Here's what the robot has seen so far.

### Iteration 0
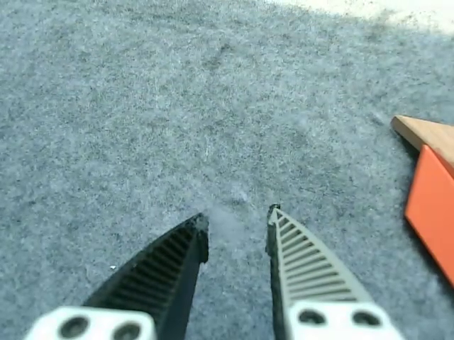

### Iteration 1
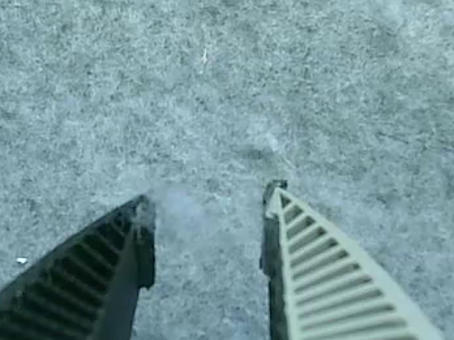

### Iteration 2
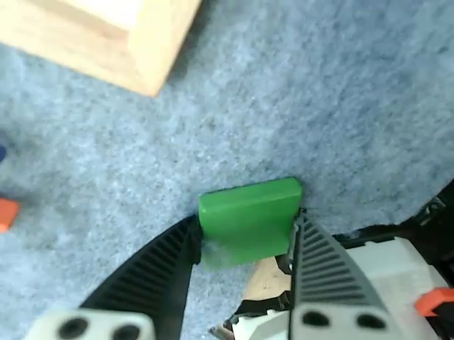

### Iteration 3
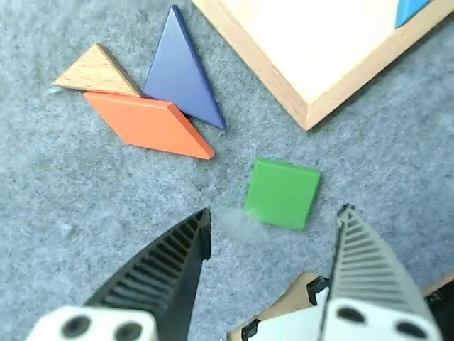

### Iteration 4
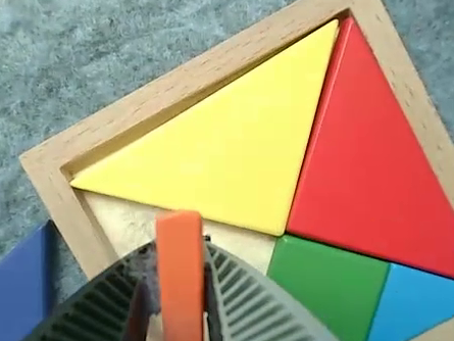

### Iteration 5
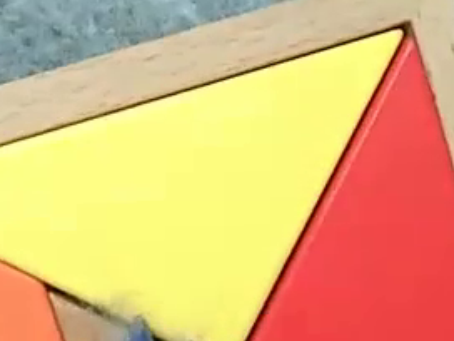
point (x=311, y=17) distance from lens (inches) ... 5.3
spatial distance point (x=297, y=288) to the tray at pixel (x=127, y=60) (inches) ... 1.9
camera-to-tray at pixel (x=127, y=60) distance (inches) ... 5.2
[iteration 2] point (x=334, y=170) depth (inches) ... 4.4
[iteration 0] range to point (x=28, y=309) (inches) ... 6.5
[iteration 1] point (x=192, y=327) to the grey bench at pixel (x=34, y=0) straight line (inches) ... 4.1
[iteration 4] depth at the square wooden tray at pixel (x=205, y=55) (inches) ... 5.6
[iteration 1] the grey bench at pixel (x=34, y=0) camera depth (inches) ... 6.8
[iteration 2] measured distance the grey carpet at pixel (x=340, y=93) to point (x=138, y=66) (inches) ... 2.2
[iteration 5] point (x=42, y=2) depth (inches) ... 5.5
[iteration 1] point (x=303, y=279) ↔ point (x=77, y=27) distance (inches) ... 4.3
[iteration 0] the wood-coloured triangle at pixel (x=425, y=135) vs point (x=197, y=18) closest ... wood-coloured triangle at pixel (x=425, y=135)
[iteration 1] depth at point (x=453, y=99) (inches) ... 6.3
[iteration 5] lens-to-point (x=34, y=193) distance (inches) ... 5.0
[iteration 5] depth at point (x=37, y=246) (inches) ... 5.0
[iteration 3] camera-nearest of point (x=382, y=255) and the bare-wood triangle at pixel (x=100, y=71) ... point (x=382, y=255)
